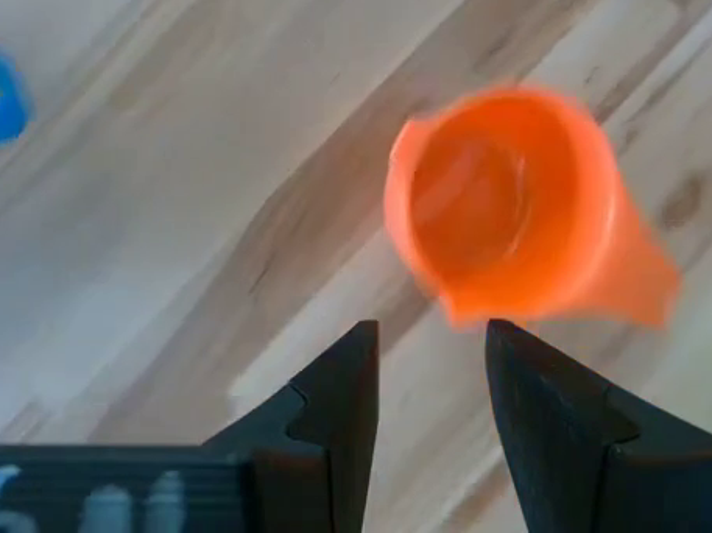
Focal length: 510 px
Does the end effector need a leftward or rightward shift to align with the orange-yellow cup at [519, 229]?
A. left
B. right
B.
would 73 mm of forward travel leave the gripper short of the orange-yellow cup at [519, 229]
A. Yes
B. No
A.
